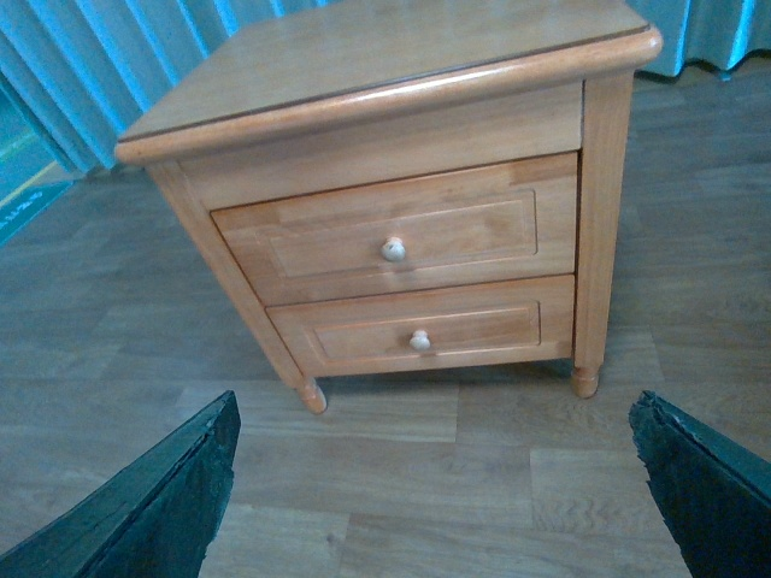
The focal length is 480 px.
Depth-wise, along the approach, the drawer near x=399, y=228 lies in front of the fingers by 379 millimetres.
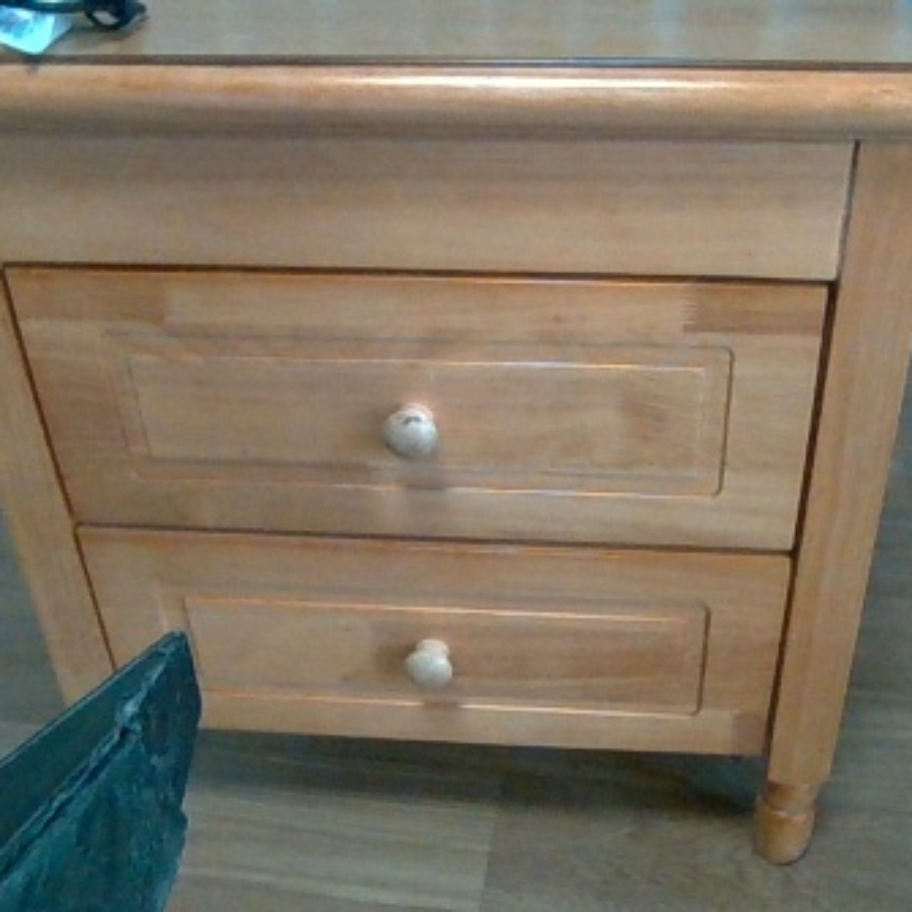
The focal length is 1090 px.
Depth-wise, along the approach, the drawer near x=417, y=406 lies in front of the fingers by 367 millimetres.
